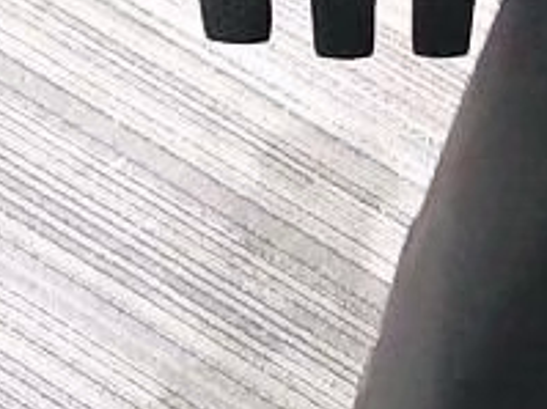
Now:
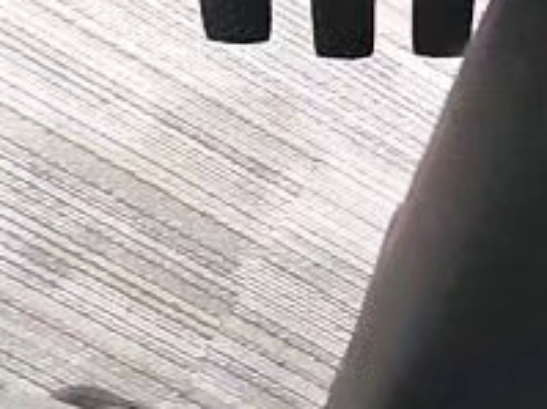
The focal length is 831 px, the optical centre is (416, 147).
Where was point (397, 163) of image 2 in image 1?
out of view
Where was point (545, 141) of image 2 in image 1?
on the gripper
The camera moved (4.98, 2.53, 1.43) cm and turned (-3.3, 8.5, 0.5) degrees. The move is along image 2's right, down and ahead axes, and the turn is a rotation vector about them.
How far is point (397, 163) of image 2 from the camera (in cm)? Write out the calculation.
In image 1: out of view, so can't triangulate
Depth ~ 59.0 cm
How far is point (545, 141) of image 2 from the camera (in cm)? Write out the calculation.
In image 1: it moves with the camera, so can't triangulate
Depth ~ 6.6 cm
